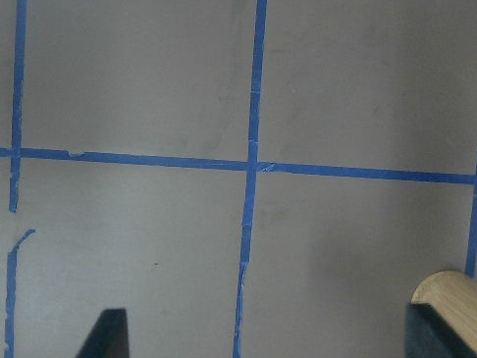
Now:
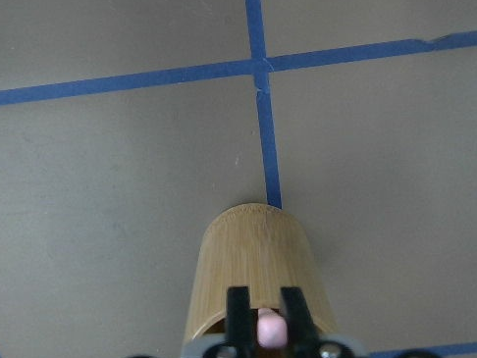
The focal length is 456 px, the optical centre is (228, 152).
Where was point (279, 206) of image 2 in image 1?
[472, 275]
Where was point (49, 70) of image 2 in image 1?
[343, 157]
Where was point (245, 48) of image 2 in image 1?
[473, 168]
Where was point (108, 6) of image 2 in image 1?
[392, 126]
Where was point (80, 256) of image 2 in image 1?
[325, 288]
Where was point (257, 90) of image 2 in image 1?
[474, 196]
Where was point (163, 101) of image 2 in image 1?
[412, 191]
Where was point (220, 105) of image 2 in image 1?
[448, 200]
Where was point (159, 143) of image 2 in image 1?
[402, 218]
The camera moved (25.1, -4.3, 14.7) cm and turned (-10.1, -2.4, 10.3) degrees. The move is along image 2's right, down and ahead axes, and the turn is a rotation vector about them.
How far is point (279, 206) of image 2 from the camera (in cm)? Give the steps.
Same point in image 1: (472, 275)
Lens distortion: small
Corrected for the turn = (472, 275) rotated by (10.1, 2.4, -10.3) degrees = (502, 147)
Disparity in x = 502 − 279 = 223 px
Pixels from centre = 502 − 228 = 274 px
Depth = (focal length × move right − pixels from centre × move ahead) / disparity = (456 × 25.1 − 274 × 14.7) / 223 = (11445.6 − 4027.8) / 223 = 7417.8 / 223 = 33.3 cm
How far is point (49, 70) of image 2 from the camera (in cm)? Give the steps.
Same point in image 1: (343, 157)
Lens distortion: small
Corrected for the turn = (343, 157) rotated by (10.1, 2.4, -10.3) degrees = (357, 53)
Disparity in x = 357 − 49 = 308 px
Pixels from centre = 357 − 228 = 129 px
Depth = (focal length × move right − pixels from centre × move ahead) / disparity = (456 × 25.1 − 129 × 14.7) / 308 = (11445.6 − 1896.3) / 308 = 9549.3 / 308 = 31.0 cm
